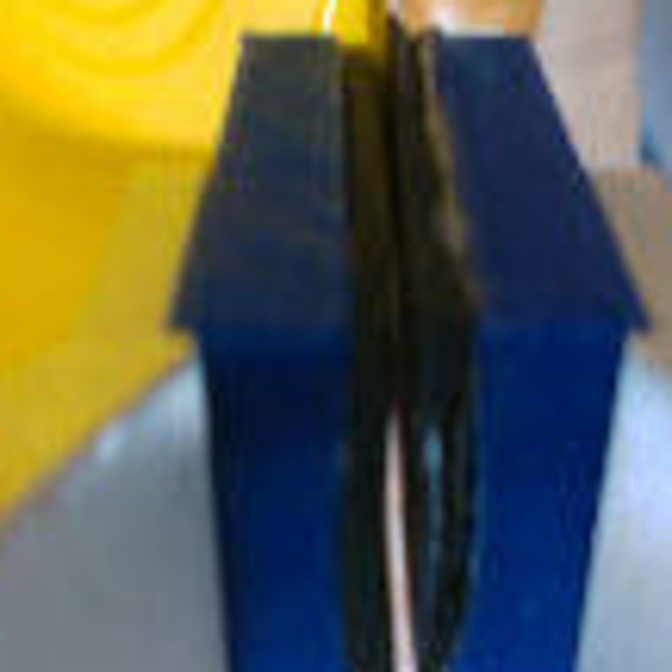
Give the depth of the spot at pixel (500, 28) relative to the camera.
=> 23.5 centimeters
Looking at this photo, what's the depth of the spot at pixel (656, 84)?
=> 24.0 centimeters
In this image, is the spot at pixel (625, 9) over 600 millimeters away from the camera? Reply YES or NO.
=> NO
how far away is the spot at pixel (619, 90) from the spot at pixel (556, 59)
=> 2.4 centimeters
